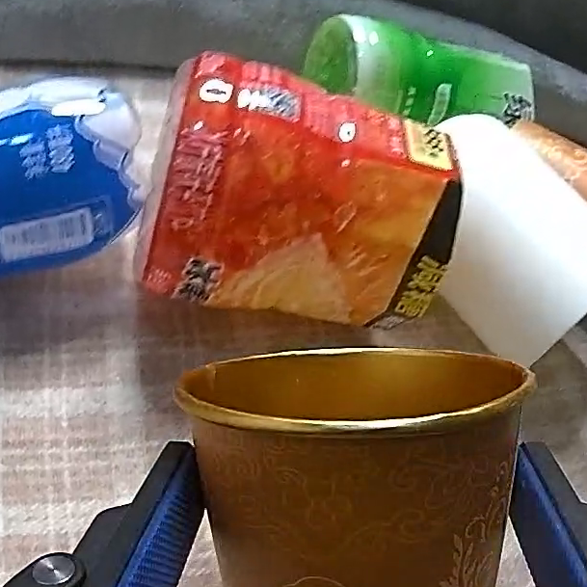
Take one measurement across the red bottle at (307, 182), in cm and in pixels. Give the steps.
True span ≈ 7.3 cm
Opposite edges: (277, 311), (329, 92)
Span in the image = √((329 − 277)² + (311 − 92)²) = 225 px
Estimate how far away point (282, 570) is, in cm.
9.4
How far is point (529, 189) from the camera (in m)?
0.220
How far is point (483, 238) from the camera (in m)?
0.220
